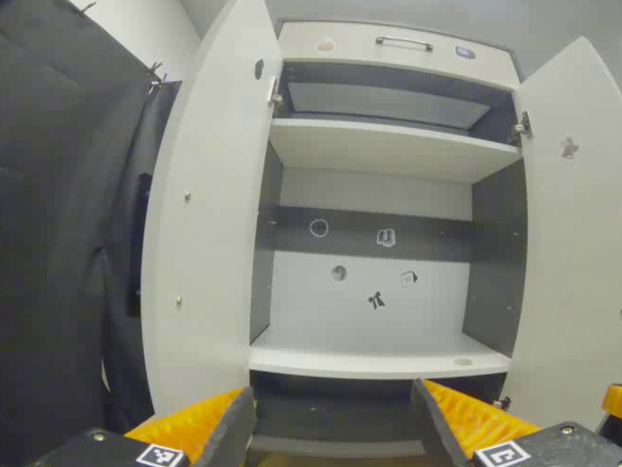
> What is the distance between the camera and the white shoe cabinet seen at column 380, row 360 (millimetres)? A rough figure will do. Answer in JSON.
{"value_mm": 432}
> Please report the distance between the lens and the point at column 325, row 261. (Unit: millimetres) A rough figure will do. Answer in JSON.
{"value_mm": 660}
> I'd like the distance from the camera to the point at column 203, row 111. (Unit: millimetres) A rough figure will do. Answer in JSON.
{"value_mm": 247}
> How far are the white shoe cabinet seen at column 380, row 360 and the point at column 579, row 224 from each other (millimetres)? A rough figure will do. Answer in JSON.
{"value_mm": 386}
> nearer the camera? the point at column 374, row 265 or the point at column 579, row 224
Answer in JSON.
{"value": "point at column 579, row 224"}
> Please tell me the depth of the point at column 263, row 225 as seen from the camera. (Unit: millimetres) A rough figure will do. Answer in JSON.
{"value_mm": 540}
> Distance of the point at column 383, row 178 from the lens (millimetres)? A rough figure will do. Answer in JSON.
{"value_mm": 670}
